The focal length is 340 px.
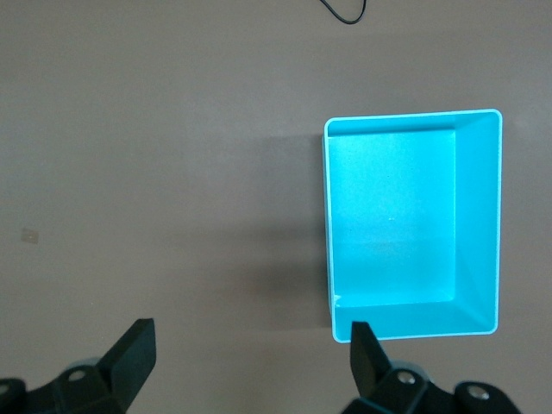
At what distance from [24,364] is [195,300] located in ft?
1.100

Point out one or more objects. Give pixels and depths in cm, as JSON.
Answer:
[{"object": "box", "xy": [392, 223], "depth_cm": 56.5}]

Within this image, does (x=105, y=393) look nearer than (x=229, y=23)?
Yes

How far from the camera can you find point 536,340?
59.0 cm

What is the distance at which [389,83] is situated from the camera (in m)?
0.541

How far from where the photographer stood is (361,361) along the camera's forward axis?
128 mm

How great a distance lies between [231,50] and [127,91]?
18.4cm

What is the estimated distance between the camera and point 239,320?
0.587m

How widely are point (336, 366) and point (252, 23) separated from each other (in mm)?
601

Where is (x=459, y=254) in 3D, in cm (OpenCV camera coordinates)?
(30.5, 7.8, 55.9)

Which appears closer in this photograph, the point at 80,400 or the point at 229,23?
the point at 80,400

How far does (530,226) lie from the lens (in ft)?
1.860

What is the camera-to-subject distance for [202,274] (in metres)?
0.578

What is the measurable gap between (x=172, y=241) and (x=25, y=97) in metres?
0.337

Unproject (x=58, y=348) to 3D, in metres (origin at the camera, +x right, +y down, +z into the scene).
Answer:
(-0.395, 0.253, 0.594)

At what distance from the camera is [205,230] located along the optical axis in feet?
1.868

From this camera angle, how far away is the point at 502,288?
1.901ft

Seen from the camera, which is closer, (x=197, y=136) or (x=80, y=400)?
(x=80, y=400)
